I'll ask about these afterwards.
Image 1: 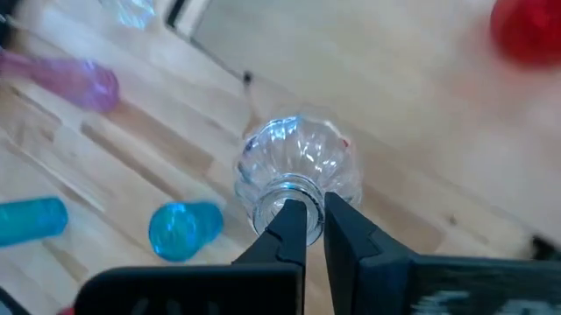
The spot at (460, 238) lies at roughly 341mm from the camera.
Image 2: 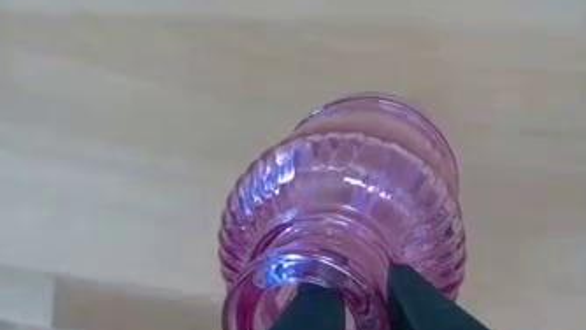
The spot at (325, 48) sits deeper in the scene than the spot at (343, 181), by 112mm.
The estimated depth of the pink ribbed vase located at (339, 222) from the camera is 115mm.
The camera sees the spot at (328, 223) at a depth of 113mm.
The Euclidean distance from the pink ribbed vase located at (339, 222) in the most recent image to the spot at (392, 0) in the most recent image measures 142mm.
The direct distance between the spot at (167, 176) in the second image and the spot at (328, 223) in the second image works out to 150mm.
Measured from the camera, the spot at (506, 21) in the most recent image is 219mm away.
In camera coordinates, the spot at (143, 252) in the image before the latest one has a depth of 435mm.
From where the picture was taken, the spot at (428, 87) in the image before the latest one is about 212mm away.
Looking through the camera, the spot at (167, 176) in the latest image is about 250mm away.
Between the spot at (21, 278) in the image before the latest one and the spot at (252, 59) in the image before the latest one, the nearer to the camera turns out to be the spot at (252, 59) in the image before the latest one.
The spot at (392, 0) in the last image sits 230mm from the camera.
